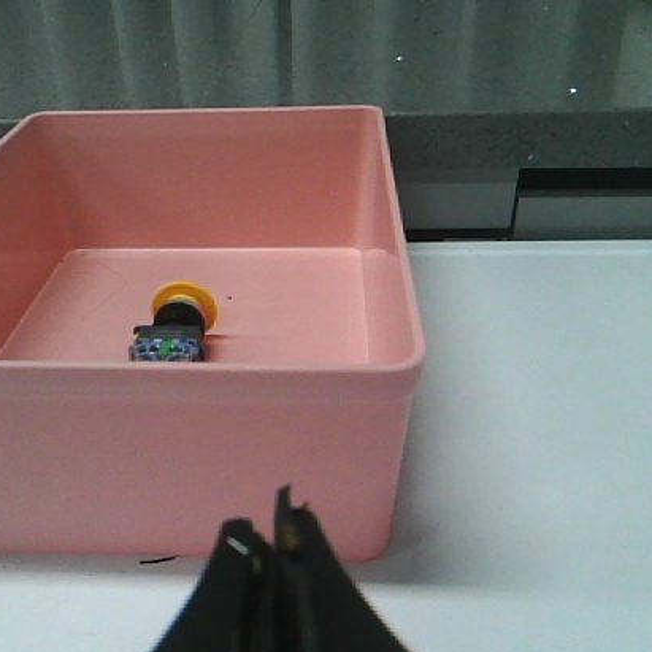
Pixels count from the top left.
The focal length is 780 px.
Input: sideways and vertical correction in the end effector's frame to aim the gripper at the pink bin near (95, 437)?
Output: Left 62 millimetres, then down 53 millimetres
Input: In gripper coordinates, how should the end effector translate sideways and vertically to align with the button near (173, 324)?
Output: Left 50 millimetres, then down 59 millimetres
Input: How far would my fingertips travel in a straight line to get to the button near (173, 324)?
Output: Approx. 316 millimetres
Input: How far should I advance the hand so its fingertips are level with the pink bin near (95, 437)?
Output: Approx. 156 millimetres
